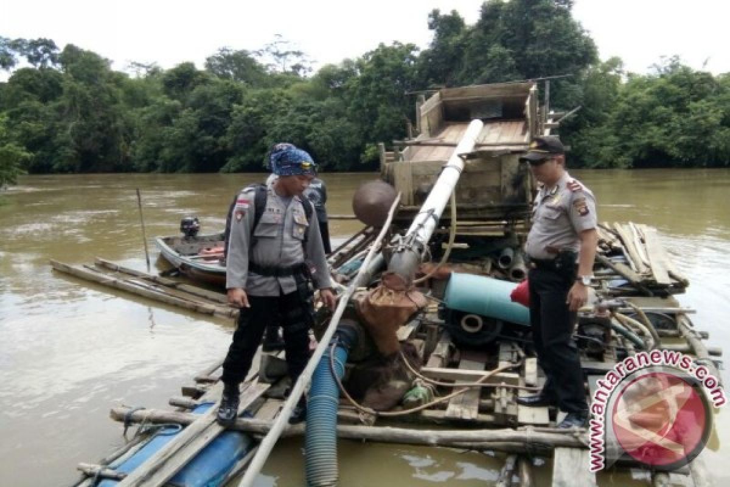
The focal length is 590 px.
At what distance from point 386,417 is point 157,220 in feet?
51.4

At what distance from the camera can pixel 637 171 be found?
2939 centimetres

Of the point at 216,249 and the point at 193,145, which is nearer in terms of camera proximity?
the point at 216,249

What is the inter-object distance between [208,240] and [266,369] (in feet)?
24.6

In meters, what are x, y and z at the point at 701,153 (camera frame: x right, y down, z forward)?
(16.67, -4.48, 29.34)

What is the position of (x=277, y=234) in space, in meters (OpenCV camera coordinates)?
(-0.52, -0.05, 3.48)

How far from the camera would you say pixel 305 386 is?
3.18m

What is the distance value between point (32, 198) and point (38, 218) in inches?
370

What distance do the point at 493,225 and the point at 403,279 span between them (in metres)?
3.39

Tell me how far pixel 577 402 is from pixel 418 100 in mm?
6163

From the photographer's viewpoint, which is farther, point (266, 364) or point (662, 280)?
point (662, 280)

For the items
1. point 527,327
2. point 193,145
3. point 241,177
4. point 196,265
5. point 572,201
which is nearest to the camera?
point 572,201

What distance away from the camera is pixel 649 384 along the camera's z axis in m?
3.36

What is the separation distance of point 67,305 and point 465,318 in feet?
21.1

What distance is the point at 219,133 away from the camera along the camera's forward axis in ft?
154

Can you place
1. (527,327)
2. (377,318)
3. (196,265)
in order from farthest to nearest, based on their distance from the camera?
(196,265) > (527,327) > (377,318)

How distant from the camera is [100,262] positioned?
10625 millimetres

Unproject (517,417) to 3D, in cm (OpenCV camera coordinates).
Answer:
(98, 112, 381)

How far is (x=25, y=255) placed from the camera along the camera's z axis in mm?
12773

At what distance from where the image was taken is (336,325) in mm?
3533

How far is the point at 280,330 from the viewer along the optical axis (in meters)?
5.39

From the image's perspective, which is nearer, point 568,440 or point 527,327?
point 568,440

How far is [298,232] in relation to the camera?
3.59 metres
